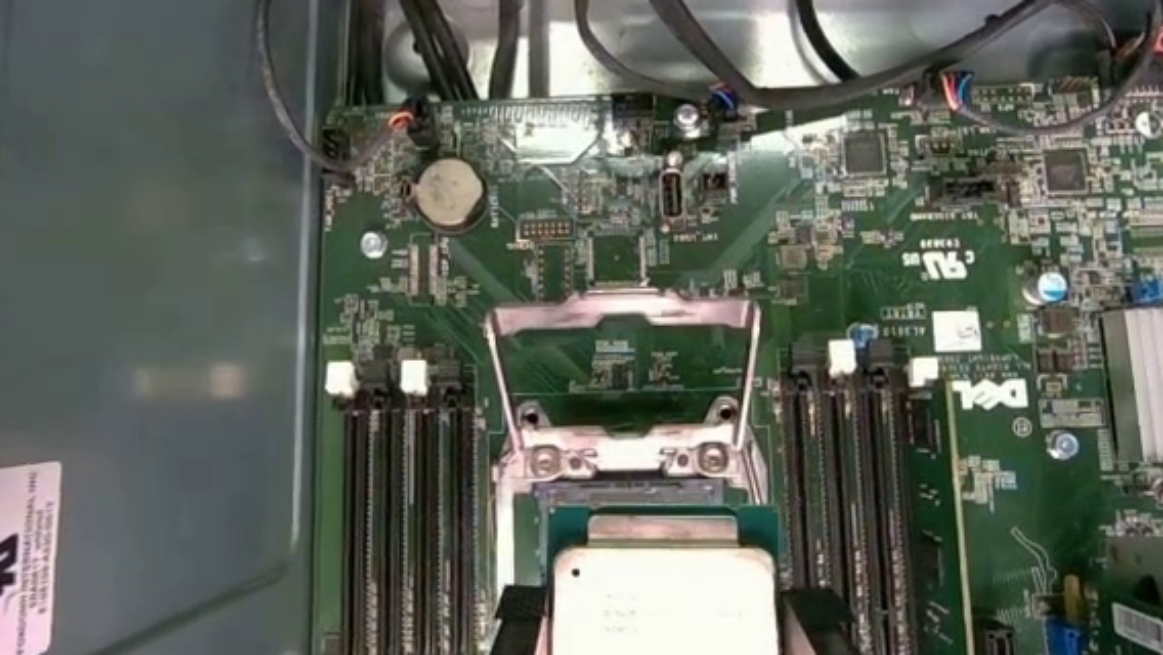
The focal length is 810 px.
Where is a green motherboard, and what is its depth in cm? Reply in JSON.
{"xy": [860, 297], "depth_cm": 23.3}
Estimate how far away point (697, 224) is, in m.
0.24
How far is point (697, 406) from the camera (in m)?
0.23
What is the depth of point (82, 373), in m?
0.14
